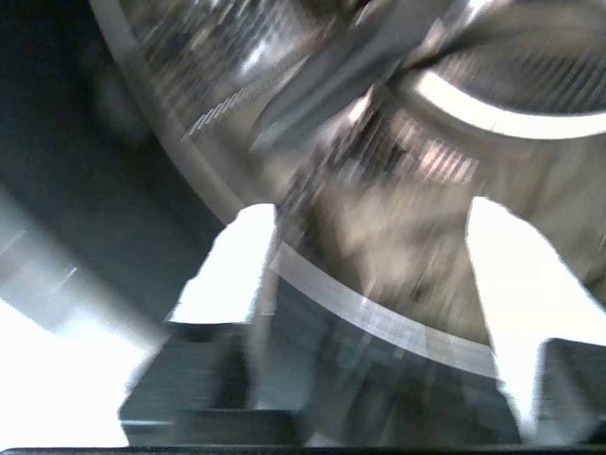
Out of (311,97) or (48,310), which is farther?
(311,97)

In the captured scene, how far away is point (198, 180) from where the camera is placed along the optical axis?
0.297 metres

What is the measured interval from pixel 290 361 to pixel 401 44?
0.475 m

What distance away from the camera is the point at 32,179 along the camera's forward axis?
0.222 metres

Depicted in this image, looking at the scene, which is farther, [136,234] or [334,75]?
[334,75]

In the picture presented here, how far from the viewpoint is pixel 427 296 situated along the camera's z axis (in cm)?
30.9

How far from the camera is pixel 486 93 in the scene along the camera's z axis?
54.6 cm

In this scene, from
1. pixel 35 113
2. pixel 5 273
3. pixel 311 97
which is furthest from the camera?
pixel 311 97

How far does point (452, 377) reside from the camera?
10.14 inches

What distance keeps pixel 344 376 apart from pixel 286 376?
0.038m

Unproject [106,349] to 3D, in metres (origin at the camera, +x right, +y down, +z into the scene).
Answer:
(-0.136, 0.085, 0.298)

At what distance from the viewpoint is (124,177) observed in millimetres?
260

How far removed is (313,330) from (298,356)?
0.023m

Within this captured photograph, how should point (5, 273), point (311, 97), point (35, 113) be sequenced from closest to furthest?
point (35, 113) < point (5, 273) < point (311, 97)

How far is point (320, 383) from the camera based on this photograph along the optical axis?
0.856ft

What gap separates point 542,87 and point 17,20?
1.778 ft

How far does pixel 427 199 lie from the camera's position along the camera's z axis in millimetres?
321

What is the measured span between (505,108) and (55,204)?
53.5 centimetres

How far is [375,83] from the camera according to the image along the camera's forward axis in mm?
560

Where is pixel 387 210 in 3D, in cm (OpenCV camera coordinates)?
(6.8, -1.4, 32.2)

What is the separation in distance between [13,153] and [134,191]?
0.063 m

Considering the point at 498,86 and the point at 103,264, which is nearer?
the point at 103,264

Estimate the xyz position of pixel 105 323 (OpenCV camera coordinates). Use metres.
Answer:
(-0.134, 0.065, 0.291)
